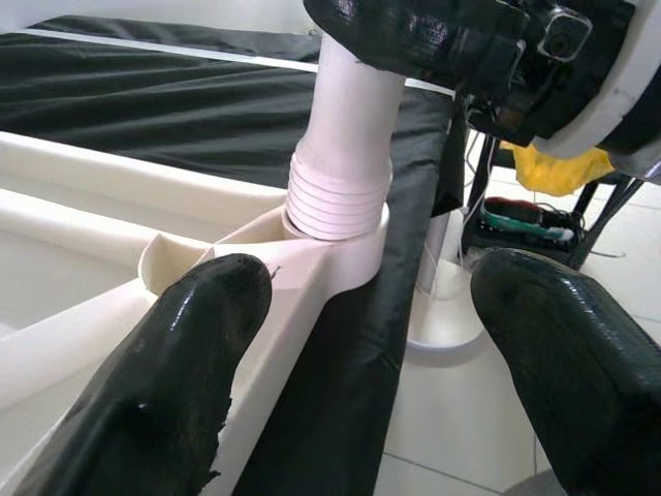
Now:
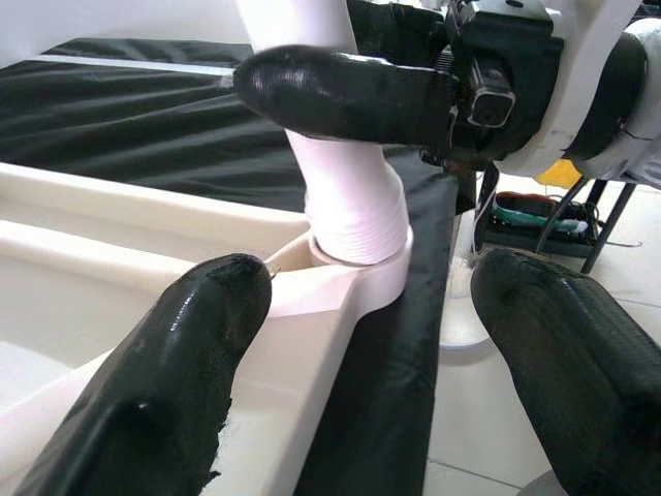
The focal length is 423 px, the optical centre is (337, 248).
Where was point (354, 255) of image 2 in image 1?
[327, 230]
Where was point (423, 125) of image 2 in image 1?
moved
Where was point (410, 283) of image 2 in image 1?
[383, 265]
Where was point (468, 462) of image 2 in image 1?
[443, 463]
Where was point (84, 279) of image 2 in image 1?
[42, 244]
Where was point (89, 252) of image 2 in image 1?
[50, 217]
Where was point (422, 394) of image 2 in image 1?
[387, 374]
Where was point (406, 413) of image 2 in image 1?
[368, 392]
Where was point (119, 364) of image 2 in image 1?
on the gripper
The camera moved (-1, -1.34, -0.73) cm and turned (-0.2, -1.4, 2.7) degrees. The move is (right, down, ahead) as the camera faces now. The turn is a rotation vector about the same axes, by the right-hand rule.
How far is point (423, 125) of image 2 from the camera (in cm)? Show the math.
Same point in image 1: it moved, so can't triangulate
Depth ~ 11.7 cm
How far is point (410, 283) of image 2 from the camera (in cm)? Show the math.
Same point in image 1: (383, 265)
Lens distortion: small
Without the rotation = (383, 265) rotated by (0.2, 1.4, -2.7) degrees = (394, 261)
Parallax in y = 261 - 283 = -22 px
Pixels from centre = 261 - 248 = 13 px
Depth = (focal length * move down - pixels from centre * move ahead) / parallax = (423 * (-1.34) - 13 * (-0.73)) / (-22) = (-566.82 - (-9.49)) / (-22) = -557.33 / (-22) = 25.3 cm
